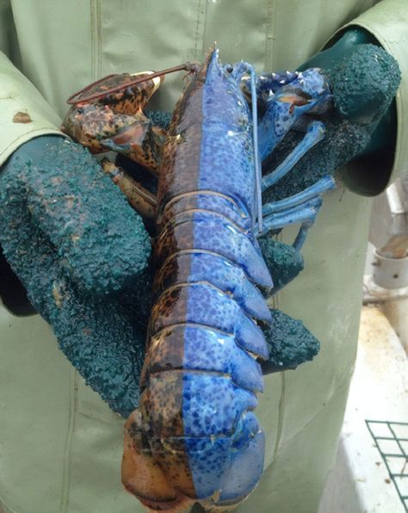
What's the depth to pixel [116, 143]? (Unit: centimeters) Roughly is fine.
52
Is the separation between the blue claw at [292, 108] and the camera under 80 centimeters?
yes
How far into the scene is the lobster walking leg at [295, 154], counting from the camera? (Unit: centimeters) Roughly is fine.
52
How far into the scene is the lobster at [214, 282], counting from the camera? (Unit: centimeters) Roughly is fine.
47
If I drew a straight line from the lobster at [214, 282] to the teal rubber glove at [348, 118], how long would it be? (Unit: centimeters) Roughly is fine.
13
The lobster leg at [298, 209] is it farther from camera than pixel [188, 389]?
yes
